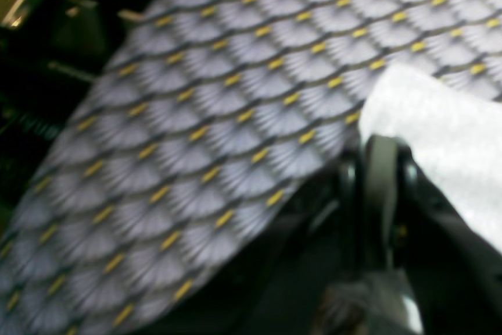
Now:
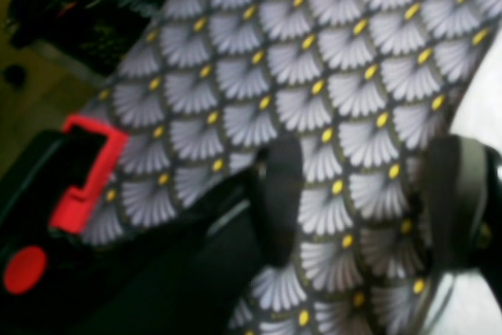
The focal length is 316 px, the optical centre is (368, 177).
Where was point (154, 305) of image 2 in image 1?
on the gripper
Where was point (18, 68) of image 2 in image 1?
out of view
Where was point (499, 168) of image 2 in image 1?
moved
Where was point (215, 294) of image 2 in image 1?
on the gripper
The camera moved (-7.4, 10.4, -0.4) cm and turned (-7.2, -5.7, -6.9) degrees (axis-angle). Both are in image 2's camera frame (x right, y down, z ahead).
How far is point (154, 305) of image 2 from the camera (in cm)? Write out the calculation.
Match in image 1: it moves with the camera, so can't triangulate
Estimated depth ≈ 5.8 cm
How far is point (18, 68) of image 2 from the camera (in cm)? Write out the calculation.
Match in image 1: out of view, so can't triangulate
Estimated depth ≈ 99.2 cm
